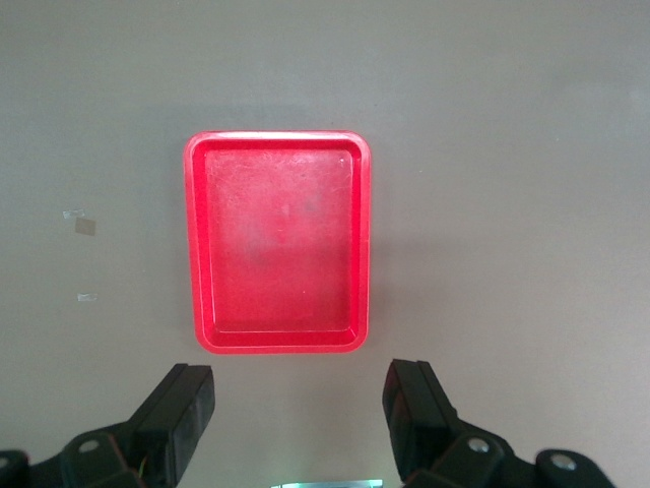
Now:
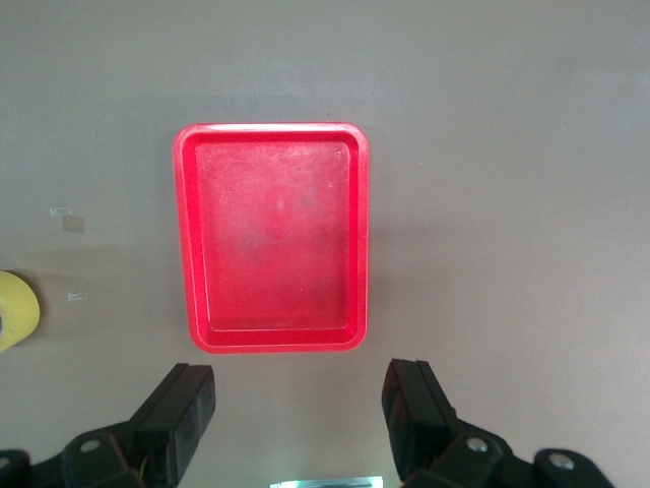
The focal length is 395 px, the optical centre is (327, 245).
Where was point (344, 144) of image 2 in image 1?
[347, 152]
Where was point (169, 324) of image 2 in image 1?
[175, 325]
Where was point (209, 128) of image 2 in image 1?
[218, 135]
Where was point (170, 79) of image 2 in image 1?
[182, 89]
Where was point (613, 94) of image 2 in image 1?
[605, 106]
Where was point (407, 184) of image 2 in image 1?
[408, 191]
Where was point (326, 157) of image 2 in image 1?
[330, 164]
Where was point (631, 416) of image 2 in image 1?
[628, 421]
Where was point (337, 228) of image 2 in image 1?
[340, 232]
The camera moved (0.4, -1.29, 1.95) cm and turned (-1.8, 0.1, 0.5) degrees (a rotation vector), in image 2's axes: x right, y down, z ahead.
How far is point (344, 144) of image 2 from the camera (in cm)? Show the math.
Match in image 1: (347, 152)
Lens distortion: small
Corrected for the turn = (347, 152) rotated by (1.8, -0.1, -0.5) degrees = (346, 139)
Disparity in y = 139 - 144 = -5 px, too small to triangulate
Depth ≈ 55.6 cm
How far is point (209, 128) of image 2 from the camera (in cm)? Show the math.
Match in image 1: (218, 135)
Lens distortion: small
Corrected for the turn = (218, 135) rotated by (1.8, -0.1, -0.5) degrees = (215, 122)
Disparity in x = 215 - 209 = 6 px, too small to triangulate
Depth ≈ 52.5 cm
